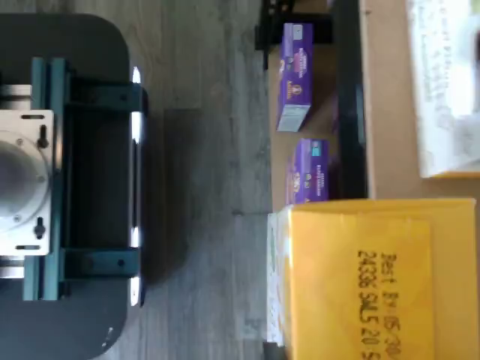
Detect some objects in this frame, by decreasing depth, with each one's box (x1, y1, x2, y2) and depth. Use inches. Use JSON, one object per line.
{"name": "purple box", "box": [277, 23, 313, 132], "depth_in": 29.6}
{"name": "purple box", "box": [286, 139, 328, 205], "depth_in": 29.0}
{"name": "white and yellow box", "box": [404, 0, 480, 178], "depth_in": 9.3}

